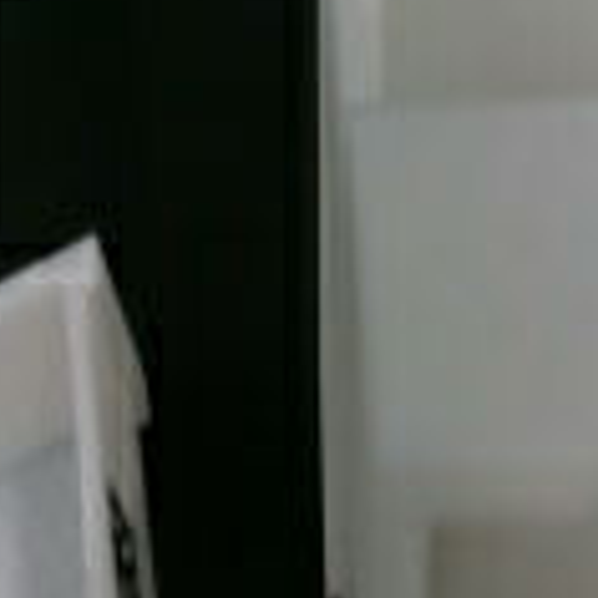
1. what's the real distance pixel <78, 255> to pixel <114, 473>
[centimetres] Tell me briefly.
About 2.9 centimeters apart.
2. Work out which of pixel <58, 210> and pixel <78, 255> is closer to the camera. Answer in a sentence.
Pixel <78, 255> sits closer.
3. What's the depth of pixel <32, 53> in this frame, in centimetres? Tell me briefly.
About 26.7 centimeters.
